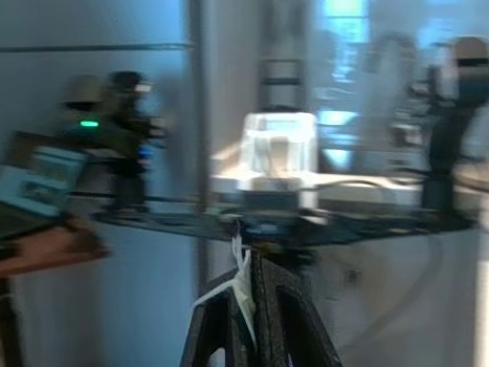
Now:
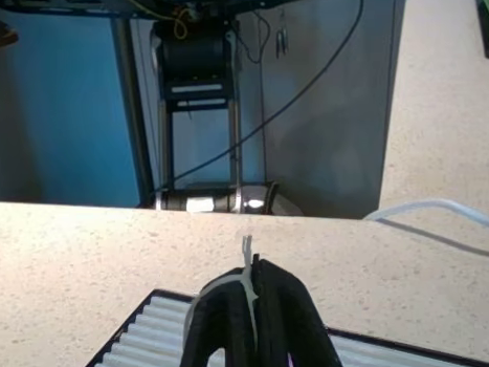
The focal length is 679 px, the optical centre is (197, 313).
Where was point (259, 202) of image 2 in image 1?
out of view
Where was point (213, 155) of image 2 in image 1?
out of view
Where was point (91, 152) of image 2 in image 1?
[158, 346]
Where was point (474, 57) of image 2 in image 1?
out of view
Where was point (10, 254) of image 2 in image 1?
out of view
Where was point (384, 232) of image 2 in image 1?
out of view
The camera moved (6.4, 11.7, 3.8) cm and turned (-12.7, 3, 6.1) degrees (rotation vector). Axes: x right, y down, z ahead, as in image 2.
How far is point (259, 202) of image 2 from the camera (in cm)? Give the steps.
Same point in image 1: out of view, so can't triangulate
Depth by eye ≈ 157.7 cm
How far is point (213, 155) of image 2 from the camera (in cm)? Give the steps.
Same point in image 1: out of view, so can't triangulate
Depth by eye ≈ 142.1 cm
